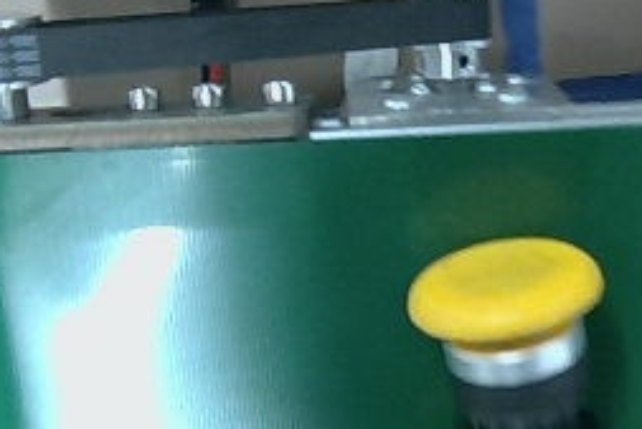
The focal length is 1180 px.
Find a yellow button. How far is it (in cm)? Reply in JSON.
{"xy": [496, 295], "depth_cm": 24.5}
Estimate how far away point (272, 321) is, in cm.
25.8
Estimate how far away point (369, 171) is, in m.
0.250
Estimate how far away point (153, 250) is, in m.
0.252
